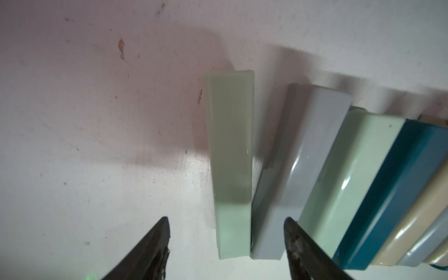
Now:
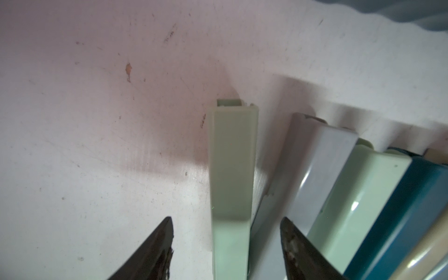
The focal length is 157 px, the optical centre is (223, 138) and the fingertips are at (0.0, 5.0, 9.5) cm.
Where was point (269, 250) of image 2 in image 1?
[268, 225]
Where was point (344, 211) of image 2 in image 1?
[340, 178]
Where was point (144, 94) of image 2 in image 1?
[139, 71]
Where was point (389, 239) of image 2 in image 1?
[379, 212]
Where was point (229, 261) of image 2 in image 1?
[232, 238]
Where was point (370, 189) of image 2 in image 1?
[366, 152]
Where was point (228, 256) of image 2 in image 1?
[231, 233]
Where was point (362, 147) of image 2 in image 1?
[357, 111]
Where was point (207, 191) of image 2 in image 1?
[207, 168]
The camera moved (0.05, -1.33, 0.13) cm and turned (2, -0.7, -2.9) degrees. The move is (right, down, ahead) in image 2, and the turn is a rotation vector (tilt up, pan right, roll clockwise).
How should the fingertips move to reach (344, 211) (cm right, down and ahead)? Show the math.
Match in image 1: (340, 178)
Lens distortion: small, but non-square pixels can throw off triangulation
Depth by eye: about 10.9 cm
Right of the camera: about 8.4 cm
Down from the camera: about 4.8 cm
Offset = (right, down, depth) - fingertips = (8.4, 4.8, 10.9) - (0.0, 5.0, 9.5) = (8.4, -0.2, 1.4) cm
Is that point where the fingertips would close? no
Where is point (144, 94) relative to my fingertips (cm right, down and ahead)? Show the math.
Match in image 1: (139, 71)
Lens distortion: small
Corrected for the turn = (139, 71) rotated by (-2, 0.7, 2.9) degrees = (146, 74)
Shift in y = 74 - 94 = -20 px
Pixels from centre = 74 - 138 = -64 px
Depth = (focal length * move down - pixels from centre * move ahead) / shift = (157 * (-1.33) - (-64) * 0.13) / (-20) = (-208.81 - (-8.32)) / (-20) = -200.49 / (-20) = 10.0 cm
Right of the camera: about -5.0 cm
Down from the camera: about -2.6 cm
Offset = (right, down, depth) - fingertips = (-5.0, -2.6, 10.0) - (0.0, 5.0, 9.5) = (-5.0, -7.6, 0.5) cm
Is that point where the fingertips would close? no
